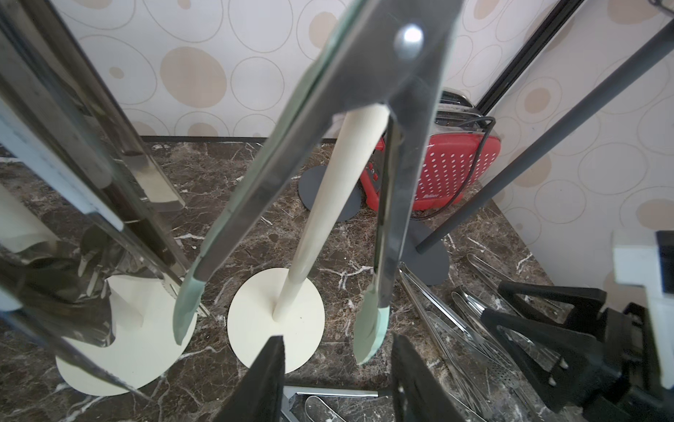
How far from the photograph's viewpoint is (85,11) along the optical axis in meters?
0.33

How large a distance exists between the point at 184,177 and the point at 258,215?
0.43 metres

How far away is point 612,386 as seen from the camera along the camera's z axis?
17.0 centimetres

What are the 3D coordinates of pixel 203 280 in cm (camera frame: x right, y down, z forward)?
(-6.1, 3.0, 11.2)

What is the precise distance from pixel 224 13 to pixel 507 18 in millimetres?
597

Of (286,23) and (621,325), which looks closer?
(621,325)

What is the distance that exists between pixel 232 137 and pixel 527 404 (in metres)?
0.73

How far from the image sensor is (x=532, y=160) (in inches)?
12.27

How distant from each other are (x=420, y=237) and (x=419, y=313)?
0.504 ft

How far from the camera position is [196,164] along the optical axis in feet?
1.51

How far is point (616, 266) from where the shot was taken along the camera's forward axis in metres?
0.17

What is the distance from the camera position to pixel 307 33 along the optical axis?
0.45 metres

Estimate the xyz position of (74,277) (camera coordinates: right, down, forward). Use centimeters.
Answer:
(-14.1, 3.3, 13.0)

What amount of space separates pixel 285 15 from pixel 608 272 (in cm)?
83.4

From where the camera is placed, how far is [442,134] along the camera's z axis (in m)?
0.42

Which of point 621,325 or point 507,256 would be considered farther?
point 507,256

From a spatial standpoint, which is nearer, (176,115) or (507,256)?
(176,115)

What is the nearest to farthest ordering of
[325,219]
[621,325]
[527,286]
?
[325,219]
[621,325]
[527,286]

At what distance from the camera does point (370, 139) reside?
0.12 metres

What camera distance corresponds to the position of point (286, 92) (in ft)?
1.71

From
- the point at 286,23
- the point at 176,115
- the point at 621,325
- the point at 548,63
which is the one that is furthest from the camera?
the point at 548,63

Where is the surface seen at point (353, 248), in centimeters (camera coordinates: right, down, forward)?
(3.1, 6.8, 46.5)

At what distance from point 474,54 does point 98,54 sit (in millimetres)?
754
